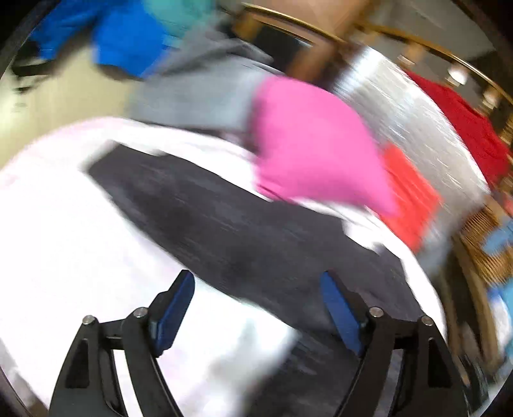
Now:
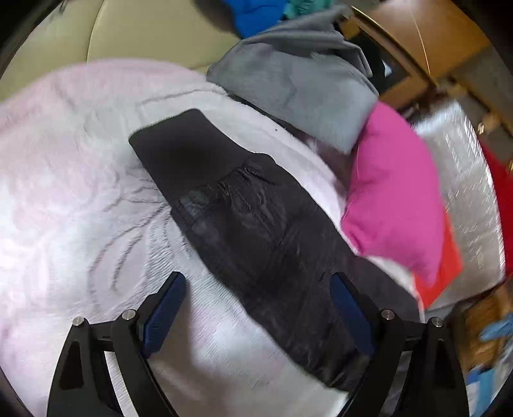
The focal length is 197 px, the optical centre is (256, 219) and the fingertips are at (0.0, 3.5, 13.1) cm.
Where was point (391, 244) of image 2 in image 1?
[318, 187]
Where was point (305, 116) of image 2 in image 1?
[200, 115]
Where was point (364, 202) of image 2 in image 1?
[275, 161]
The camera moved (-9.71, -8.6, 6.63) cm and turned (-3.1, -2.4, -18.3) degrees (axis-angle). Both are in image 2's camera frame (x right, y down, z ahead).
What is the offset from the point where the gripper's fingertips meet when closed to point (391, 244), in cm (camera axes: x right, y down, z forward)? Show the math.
Same point in image 1: (318, 187)
Lens distortion: too large to triangulate
Depth by eye ≈ 26.4 cm
Right of the camera ≈ 22.0 cm
Down from the camera ≈ 4.0 cm
From the fingertips = (right, down, depth) − fingertips = (22.0, 4.0, 26.4) − (0.0, 3.5, 13.1) = (22.0, 0.5, 13.3) cm
Between the fingers? no
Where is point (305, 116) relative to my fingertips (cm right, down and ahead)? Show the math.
Same point in image 1: (200, 115)
Lens distortion: too large to triangulate
Depth by eye ≈ 26.0 cm
Right of the camera ≈ 7.4 cm
Down from the camera ≈ -15.6 cm
From the fingertips = (right, down, depth) − fingertips = (7.4, -15.6, 26.0) − (0.0, 3.5, 13.1) = (7.4, -19.1, 12.9) cm
Between the fingers? no
